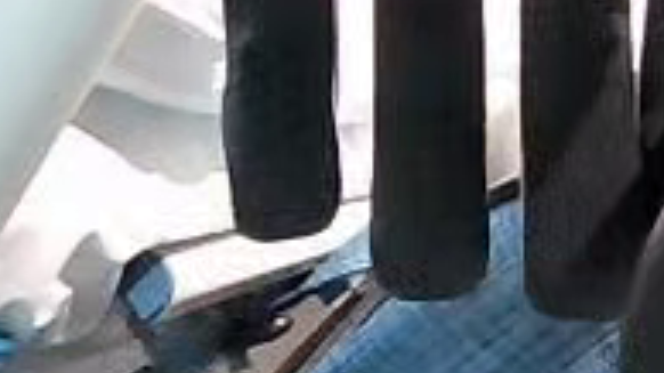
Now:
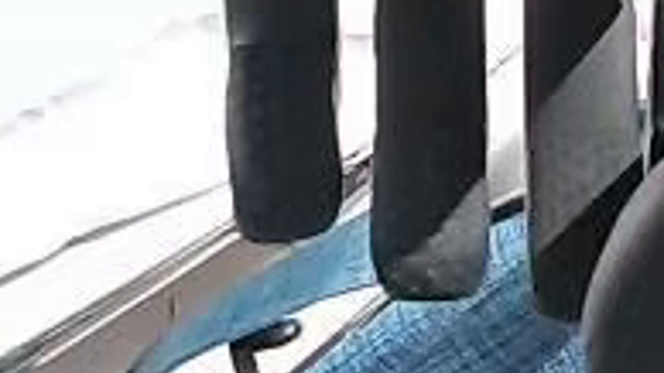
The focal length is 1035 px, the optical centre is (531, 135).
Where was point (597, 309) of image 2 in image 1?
on the gripper
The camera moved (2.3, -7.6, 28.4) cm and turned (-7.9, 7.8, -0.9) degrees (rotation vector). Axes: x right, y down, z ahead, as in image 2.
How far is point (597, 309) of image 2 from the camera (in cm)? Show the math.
In image 1: it moves with the camera, so can't triangulate
Estimated depth ≈ 7.5 cm
